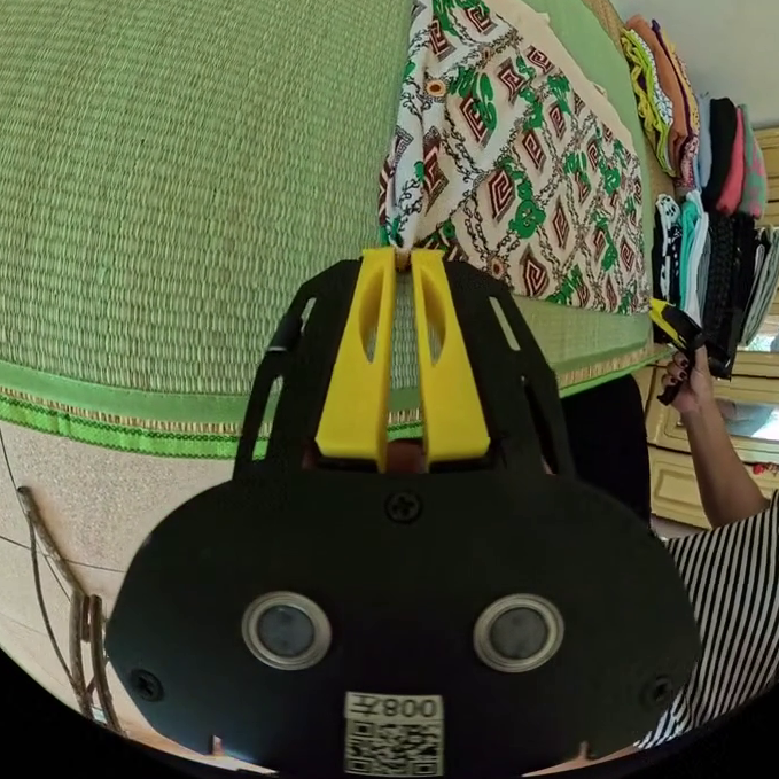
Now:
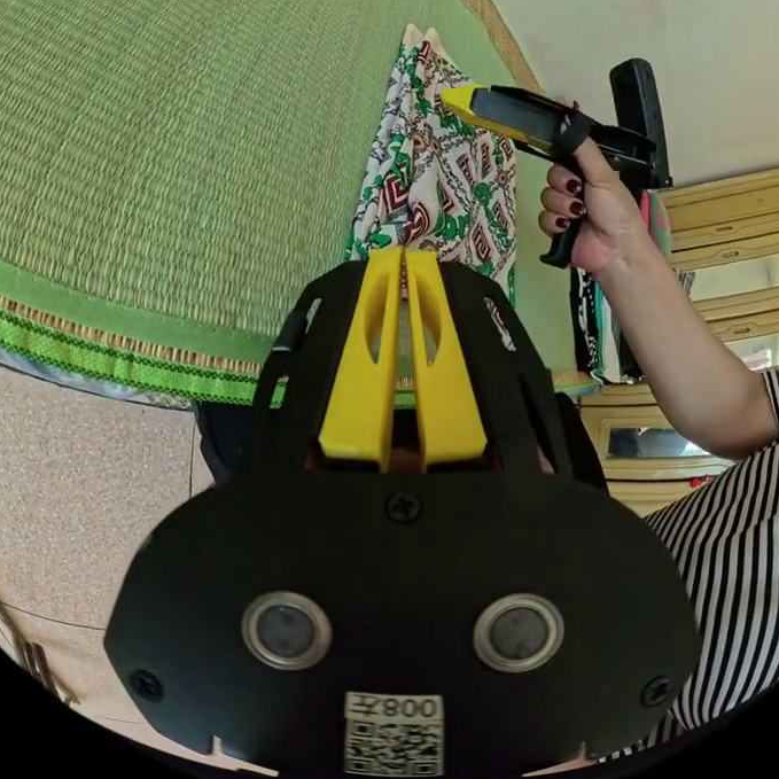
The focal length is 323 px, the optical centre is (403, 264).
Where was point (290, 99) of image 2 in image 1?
[212, 78]
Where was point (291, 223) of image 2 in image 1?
[215, 247]
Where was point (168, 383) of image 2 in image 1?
[106, 438]
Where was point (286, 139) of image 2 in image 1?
[204, 135]
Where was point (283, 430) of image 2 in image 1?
on the gripper
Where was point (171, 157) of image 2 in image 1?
[70, 205]
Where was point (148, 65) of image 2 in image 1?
[41, 106]
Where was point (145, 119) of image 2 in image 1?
[42, 170]
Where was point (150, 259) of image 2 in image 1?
[67, 323]
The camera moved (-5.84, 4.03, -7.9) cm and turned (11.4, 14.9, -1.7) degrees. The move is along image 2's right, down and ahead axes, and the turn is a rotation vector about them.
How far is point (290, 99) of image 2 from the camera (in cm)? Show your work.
In image 1: (212, 78)
Lens distortion: too large to triangulate
Estimated depth ≈ 21.0 cm
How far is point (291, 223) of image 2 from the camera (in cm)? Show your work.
In image 1: (215, 247)
Lens distortion: too large to triangulate
Estimated depth ≈ 19.5 cm
